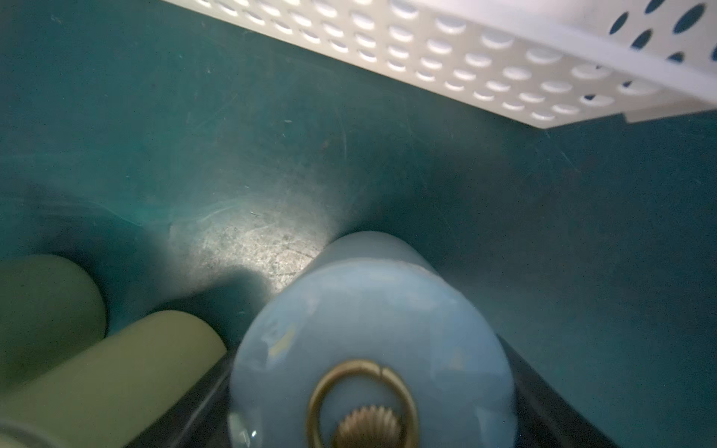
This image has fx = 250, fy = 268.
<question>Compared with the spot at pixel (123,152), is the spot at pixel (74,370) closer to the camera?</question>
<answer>yes</answer>
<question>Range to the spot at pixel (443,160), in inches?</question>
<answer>roughly 5.9 inches</answer>
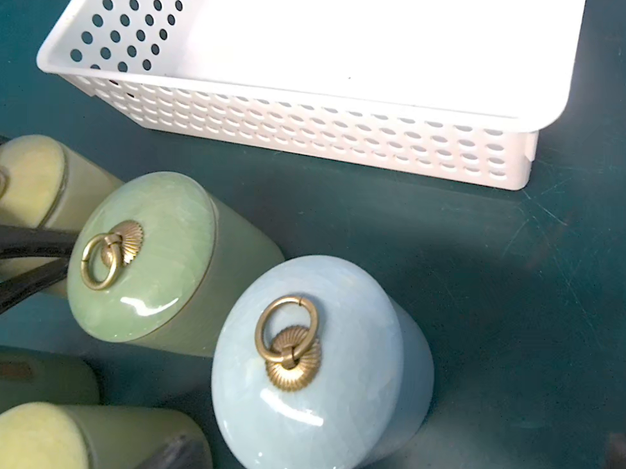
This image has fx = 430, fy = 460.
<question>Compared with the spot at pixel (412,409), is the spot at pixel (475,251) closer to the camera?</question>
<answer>no</answer>
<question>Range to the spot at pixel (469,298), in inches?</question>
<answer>roughly 9.4 inches</answer>
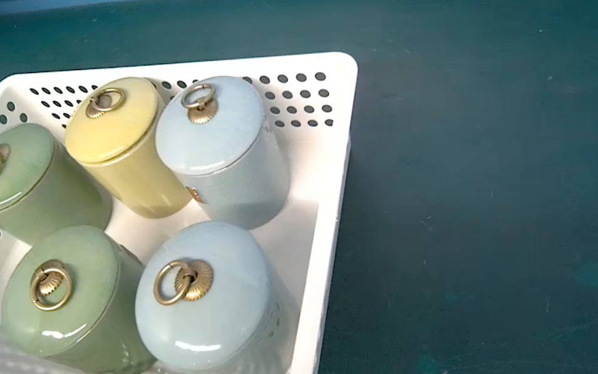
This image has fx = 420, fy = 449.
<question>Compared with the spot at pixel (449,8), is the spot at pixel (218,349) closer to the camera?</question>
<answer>yes</answer>
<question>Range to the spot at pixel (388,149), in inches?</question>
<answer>roughly 14.2 inches</answer>
